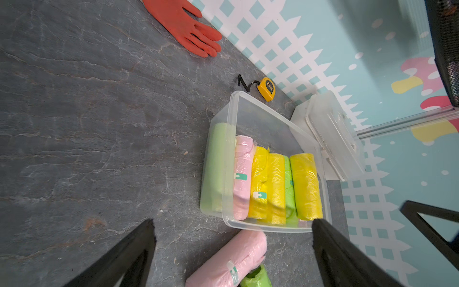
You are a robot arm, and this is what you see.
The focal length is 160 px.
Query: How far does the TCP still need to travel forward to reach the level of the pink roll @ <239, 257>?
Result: 0.076 m
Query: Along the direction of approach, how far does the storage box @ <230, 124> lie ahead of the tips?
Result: 0.157 m
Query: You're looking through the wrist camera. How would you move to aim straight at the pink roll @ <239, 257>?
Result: 0.012 m to the right, 0.167 m down
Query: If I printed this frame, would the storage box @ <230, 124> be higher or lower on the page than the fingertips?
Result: higher
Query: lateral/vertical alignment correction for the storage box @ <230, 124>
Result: 0.002 m to the left, 0.001 m up
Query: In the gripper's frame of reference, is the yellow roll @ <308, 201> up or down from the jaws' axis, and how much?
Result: 0.170 m down
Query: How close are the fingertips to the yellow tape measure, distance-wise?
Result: 0.423 m
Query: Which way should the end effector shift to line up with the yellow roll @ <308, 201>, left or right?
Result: right
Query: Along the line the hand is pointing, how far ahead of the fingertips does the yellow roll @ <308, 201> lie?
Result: 0.180 m
